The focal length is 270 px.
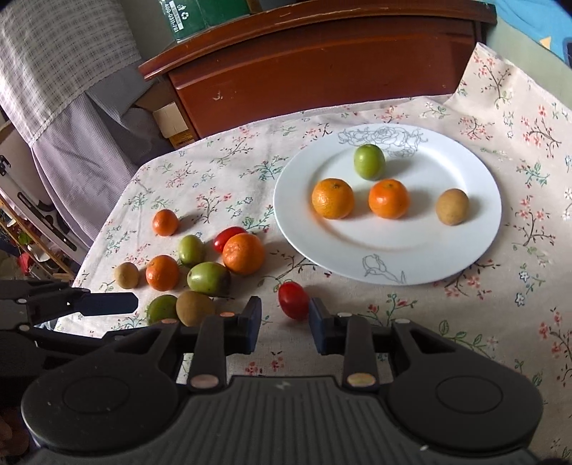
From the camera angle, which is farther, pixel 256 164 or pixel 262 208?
pixel 256 164

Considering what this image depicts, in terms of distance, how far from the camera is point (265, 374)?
0.510 ft

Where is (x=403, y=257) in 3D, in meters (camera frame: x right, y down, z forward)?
(0.085, 0.012, 0.174)

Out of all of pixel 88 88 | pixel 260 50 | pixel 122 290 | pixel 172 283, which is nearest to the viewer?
pixel 172 283

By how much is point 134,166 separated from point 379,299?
1.850 feet

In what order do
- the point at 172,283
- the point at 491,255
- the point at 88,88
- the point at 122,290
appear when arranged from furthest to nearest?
the point at 88,88, the point at 122,290, the point at 172,283, the point at 491,255

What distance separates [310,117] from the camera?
0.34 m

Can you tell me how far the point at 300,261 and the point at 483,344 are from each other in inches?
5.82

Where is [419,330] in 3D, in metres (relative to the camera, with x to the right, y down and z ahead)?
(0.046, 0.030, 0.078)

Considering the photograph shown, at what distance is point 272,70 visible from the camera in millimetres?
298

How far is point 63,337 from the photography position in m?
0.10

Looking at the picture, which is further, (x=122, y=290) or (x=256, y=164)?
(x=256, y=164)

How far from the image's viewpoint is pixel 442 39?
0.22 meters

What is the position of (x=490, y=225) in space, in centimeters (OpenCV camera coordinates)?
(15.8, -1.1, 15.7)

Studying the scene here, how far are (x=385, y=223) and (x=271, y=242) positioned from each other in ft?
0.32

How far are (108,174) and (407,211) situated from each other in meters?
0.60

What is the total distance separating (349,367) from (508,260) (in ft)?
0.56

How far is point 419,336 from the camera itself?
0.08 metres

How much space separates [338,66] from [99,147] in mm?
499

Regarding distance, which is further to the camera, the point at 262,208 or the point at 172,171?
the point at 172,171

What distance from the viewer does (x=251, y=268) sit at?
199 mm

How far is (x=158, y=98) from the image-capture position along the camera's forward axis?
533 millimetres

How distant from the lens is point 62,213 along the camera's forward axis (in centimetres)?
55.0
